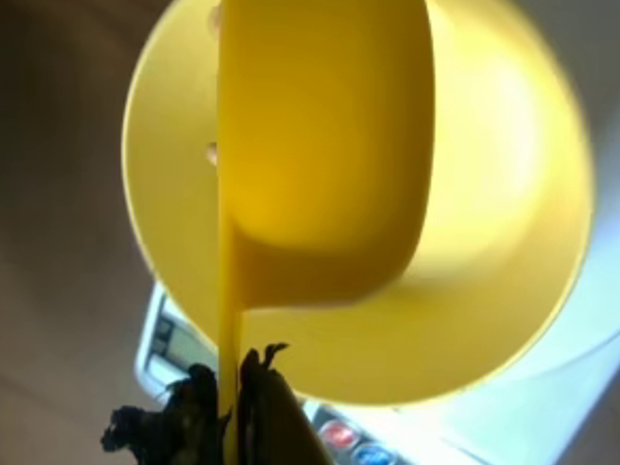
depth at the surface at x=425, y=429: 0.249 metres
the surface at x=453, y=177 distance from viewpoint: 0.194 metres
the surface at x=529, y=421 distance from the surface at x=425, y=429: 0.035 metres
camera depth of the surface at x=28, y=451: 0.360 metres
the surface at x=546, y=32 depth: 0.183 metres
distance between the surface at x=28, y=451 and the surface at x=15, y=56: 0.209 metres
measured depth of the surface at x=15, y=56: 0.293 metres
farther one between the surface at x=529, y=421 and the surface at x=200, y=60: the surface at x=529, y=421
